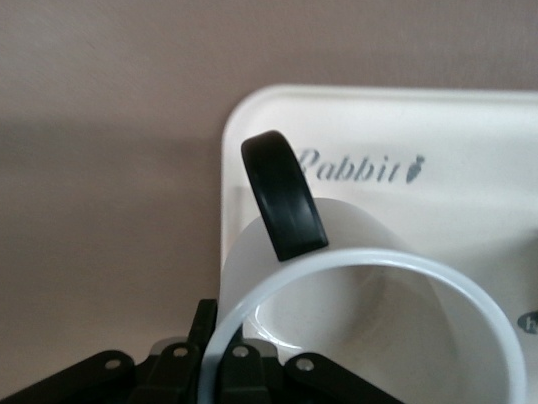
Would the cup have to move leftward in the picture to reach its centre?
yes
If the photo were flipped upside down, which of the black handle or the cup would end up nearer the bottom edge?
the black handle
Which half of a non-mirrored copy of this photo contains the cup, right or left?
right
